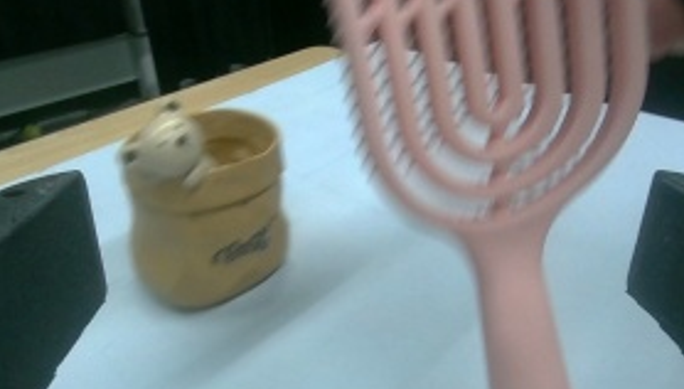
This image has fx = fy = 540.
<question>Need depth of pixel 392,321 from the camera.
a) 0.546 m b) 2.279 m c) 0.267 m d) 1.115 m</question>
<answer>c) 0.267 m</answer>
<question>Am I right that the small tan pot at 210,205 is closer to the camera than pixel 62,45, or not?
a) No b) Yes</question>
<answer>b) Yes</answer>
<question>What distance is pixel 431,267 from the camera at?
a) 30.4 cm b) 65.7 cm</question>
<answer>a) 30.4 cm</answer>
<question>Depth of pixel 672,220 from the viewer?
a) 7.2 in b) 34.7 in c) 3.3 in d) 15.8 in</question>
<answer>c) 3.3 in</answer>
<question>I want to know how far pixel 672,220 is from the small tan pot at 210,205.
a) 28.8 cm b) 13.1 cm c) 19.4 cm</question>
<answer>c) 19.4 cm</answer>
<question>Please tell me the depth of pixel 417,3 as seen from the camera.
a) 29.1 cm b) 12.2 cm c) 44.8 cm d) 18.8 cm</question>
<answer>b) 12.2 cm</answer>
